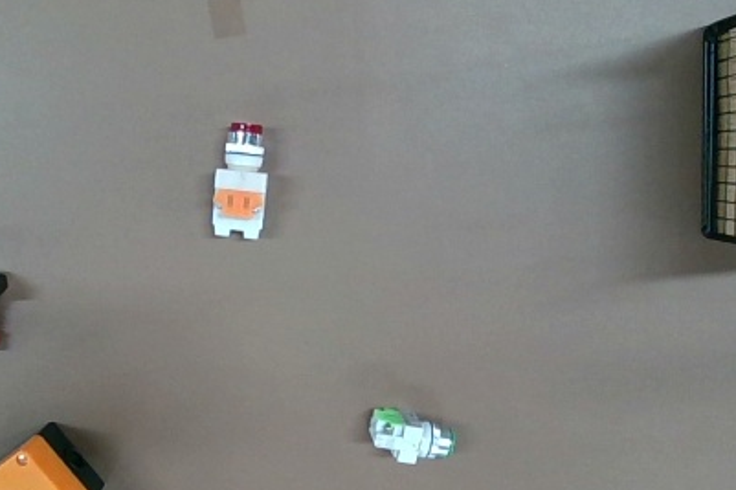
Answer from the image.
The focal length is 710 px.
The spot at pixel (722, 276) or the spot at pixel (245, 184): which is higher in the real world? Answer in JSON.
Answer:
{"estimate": "spot at pixel (245, 184)"}
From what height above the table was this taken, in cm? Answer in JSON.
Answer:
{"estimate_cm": 54.8}
